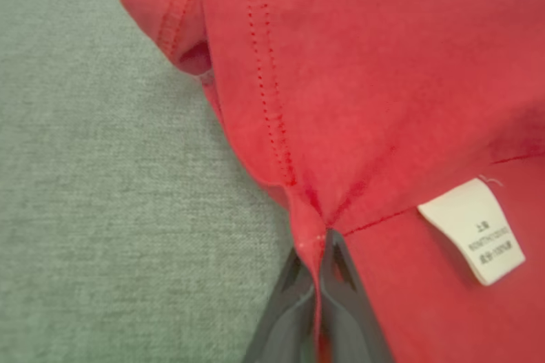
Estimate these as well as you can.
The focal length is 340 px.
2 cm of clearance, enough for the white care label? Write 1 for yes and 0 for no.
0
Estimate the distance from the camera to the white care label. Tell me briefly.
12 cm or so.
